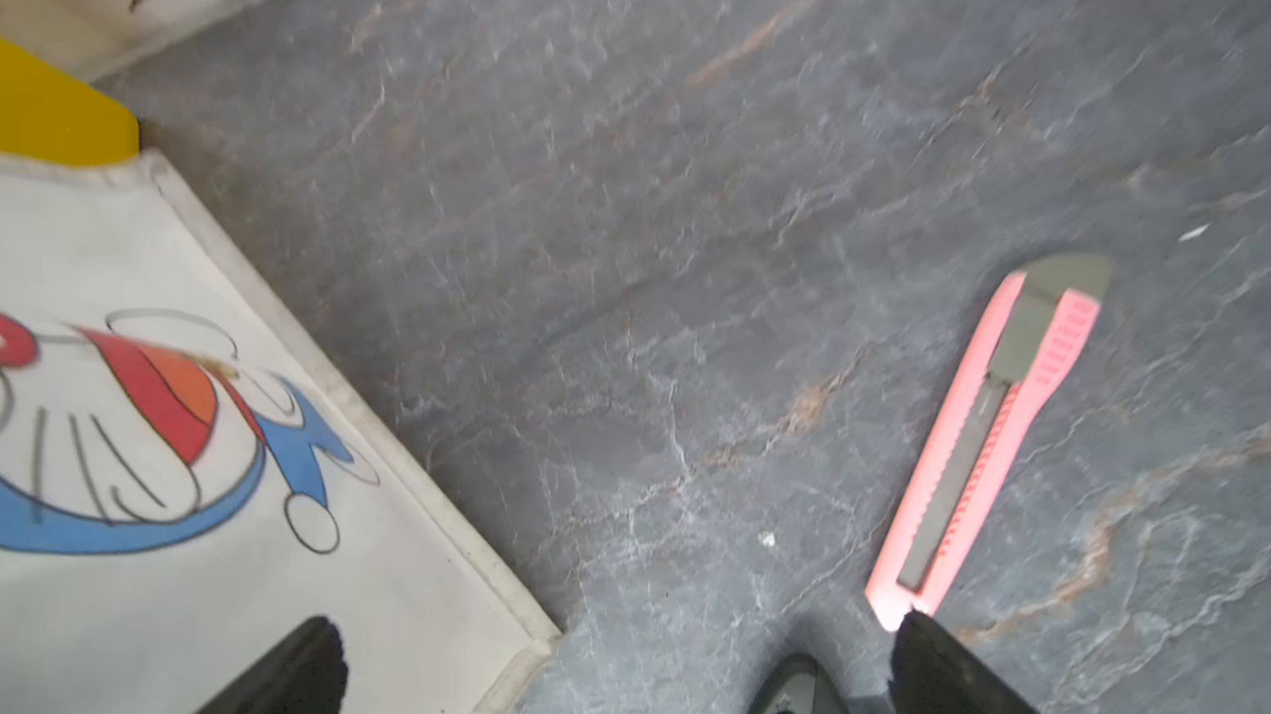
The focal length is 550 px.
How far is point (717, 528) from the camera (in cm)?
25.1
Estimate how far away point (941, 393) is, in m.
0.23
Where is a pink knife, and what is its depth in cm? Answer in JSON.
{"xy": [1044, 307], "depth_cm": 21.7}
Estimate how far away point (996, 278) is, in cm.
23.7
